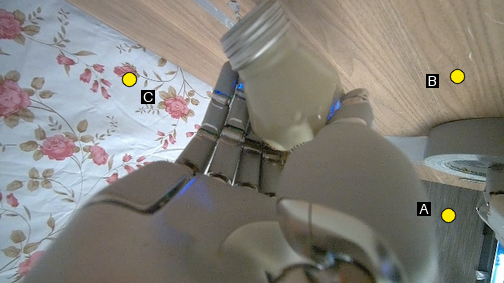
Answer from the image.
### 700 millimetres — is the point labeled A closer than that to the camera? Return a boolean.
false

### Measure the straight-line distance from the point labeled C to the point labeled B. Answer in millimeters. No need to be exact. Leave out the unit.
534

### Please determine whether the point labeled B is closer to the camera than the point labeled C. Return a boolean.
true

